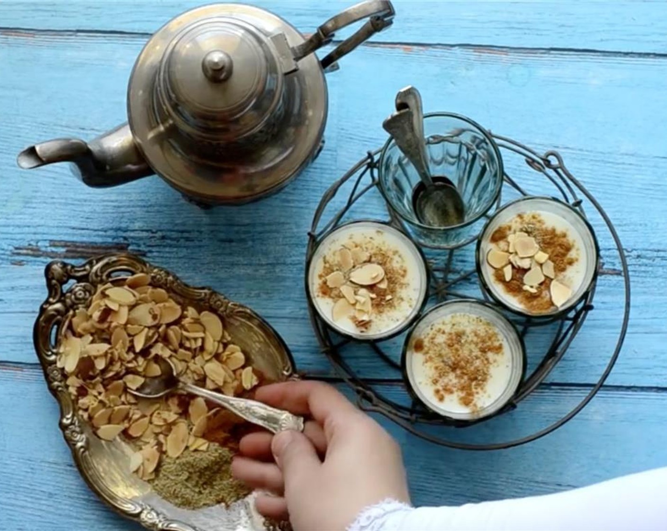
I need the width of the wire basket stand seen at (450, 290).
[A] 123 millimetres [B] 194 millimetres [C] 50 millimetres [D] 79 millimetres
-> [B]
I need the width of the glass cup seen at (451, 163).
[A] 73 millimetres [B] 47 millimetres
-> [A]
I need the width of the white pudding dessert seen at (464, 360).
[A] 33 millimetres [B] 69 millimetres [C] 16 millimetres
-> [B]
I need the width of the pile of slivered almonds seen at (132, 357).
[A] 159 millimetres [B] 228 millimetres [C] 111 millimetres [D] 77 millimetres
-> [C]
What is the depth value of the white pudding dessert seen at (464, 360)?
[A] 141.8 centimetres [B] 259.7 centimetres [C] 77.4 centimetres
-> [C]
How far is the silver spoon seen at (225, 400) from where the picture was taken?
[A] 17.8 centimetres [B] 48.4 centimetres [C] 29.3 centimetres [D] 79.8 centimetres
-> [D]
